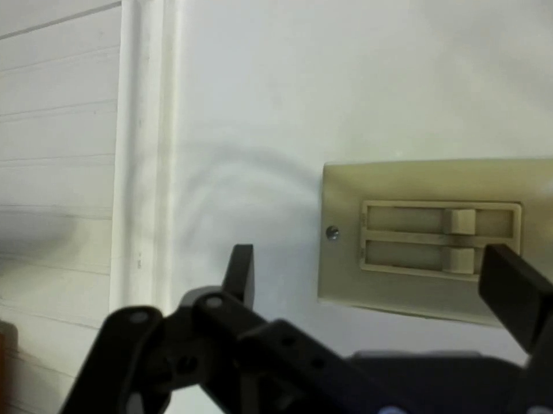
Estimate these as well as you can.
How far does the point at <409, 349> lie from the point of view of this shot? I need it in cm.
That's 23.0 cm.
Tell me how far into the scene the plate @ <454, 181> sits, measured from the camera. I need it in cm.
It's 18.2 cm away.
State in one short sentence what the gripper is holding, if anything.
The gripper isn't holding anything.
How far from the camera would you say the point at <449, 30> is? I need it in cm.
22.3 cm from the camera.
Is the point at <498, 259> or is the point at <537, 127> the farther one from the camera?
My answer is the point at <537, 127>.
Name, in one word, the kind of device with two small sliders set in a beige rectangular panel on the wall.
Switch
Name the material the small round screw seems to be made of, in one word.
Metal
